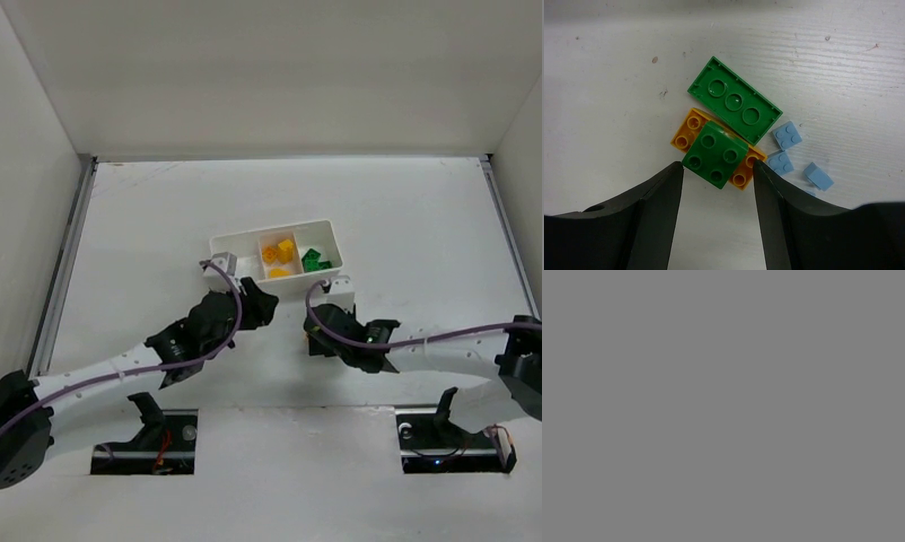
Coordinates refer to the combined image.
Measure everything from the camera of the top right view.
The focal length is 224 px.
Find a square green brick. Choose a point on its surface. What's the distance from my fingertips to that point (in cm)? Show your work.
Where the fingertips would meet: pixel (718, 165), depth ≈ 14.9 cm
Square green brick: pixel (714, 154), depth ≈ 14.1 cm
Forward = object depth - fingertip depth = 14.1 - 14.9 = -0.8 cm
Right of the fingertips ≈ -0.2 cm
Down from the fingertips ≈ -0.8 cm
Total distance = √(forward² + right² + down²) = √((-0.8)² + (-0.2)² + (-0.8)²) = 1.1 cm
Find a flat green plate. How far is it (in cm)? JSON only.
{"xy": [734, 102], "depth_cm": 16.1}
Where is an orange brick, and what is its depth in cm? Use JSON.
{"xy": [689, 127], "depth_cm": 15.6}
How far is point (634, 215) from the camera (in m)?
0.07
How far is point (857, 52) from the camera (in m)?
0.15
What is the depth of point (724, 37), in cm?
16.5
